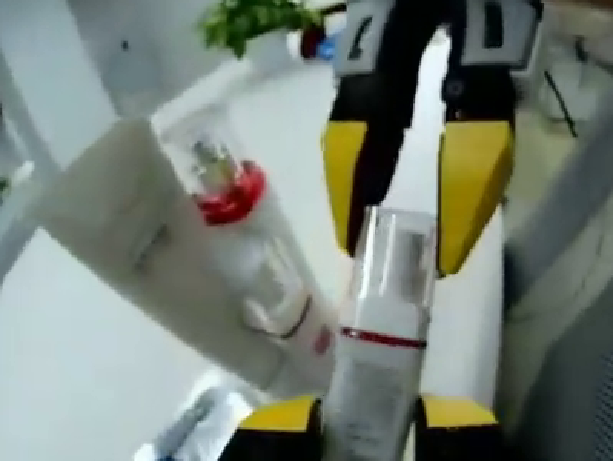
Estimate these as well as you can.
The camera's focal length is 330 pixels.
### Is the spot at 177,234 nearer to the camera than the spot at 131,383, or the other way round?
the spot at 177,234

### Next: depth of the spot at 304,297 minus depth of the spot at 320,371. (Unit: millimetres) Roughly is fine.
-25 mm

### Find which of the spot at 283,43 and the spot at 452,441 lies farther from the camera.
the spot at 283,43

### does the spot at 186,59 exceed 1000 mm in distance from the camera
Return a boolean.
true

